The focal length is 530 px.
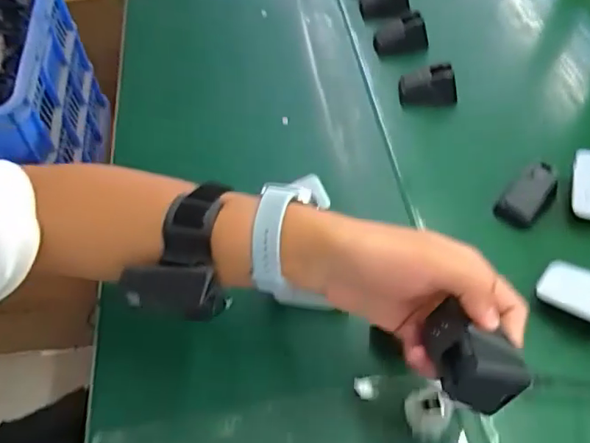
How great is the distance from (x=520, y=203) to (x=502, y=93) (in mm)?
981

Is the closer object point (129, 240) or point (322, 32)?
point (129, 240)

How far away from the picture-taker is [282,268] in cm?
35.3

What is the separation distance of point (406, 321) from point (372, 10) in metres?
0.525

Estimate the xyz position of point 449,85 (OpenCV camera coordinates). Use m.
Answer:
(0.181, -0.157, 0.606)

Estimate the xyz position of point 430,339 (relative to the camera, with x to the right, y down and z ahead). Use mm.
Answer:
(82, 71, 310)

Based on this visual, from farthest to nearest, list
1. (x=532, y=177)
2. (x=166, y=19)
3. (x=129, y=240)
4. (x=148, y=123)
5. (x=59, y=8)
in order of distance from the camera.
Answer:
(x=59, y=8), (x=148, y=123), (x=166, y=19), (x=532, y=177), (x=129, y=240)

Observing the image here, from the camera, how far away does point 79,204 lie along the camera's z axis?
0.396 m

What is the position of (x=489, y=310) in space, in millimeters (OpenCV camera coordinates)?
(110, 50, 291)

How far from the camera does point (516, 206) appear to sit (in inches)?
19.81

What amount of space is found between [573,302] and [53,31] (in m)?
0.874

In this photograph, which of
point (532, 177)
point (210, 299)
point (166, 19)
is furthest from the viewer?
point (166, 19)

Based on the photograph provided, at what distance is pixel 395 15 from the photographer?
701mm

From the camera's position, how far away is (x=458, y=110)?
1403mm

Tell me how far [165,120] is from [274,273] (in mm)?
525

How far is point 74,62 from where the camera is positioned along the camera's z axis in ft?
3.259

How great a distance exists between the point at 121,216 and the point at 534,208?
372 millimetres

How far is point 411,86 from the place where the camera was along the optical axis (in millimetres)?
615

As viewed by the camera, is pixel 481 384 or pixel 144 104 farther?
pixel 144 104

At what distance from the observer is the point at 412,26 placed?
0.672 meters

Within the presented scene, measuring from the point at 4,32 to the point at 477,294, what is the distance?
0.899m

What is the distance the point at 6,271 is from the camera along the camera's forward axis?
372mm
